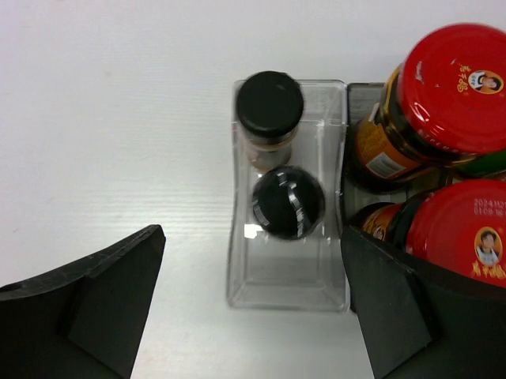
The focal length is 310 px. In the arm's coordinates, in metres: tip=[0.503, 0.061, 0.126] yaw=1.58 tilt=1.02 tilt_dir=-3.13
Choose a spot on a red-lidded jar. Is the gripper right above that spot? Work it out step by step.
Red-lidded jar: pixel (452, 227)
Spot straight below the gripper: (254, 236)
Offset right in the image ≈ 0.088 m
Offset up in the image ≈ 0.001 m
Image right, in the arm's axes = (cos(yaw), sin(yaw)) = (cos(1.58), sin(1.58)) = (-0.009, 1.000)
Image up, in the arm's axes = (-sin(yaw), cos(yaw)) = (-1.000, -0.009)
Move = offset right × image right + offset up × image up = 0.088 × (-0.009, 1.000) + 0.001 × (-1.000, -0.009) = (-0.002, 0.088) m
New position = tip + move = (0.503, 0.061) + (-0.002, 0.088) = (0.501, 0.149) m
Distance to move = √((-0.002)² + 0.088²) = 0.088 m
Lined up (within 0.02 m)? 0.088 ≥ 0.02, so no
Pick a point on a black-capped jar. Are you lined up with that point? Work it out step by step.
Black-capped jar: pixel (269, 102)
Spot straight below the gripper: (254, 236)
Offset right in the image ≈ 0.012 m
Offset up in the image ≈ 0.073 m
Image right, in the arm's axes = (cos(yaw), sin(yaw)) = (cos(1.58), sin(1.58)) = (-0.009, 1.000)
Image up, in the arm's axes = (-sin(yaw), cos(yaw)) = (-1.000, -0.009)
Move = offset right × image right + offset up × image up = 0.012 × (-0.009, 1.000) + 0.073 × (-1.000, -0.009) = (-0.073, 0.011) m
New position = tip + move = (0.503, 0.061) + (-0.073, 0.011) = (0.430, 0.072) m
Distance to move = √((-0.073)² + 0.011²) = 0.074 m
Lined up (within 0.02 m)? 0.074 ≥ 0.02, so no
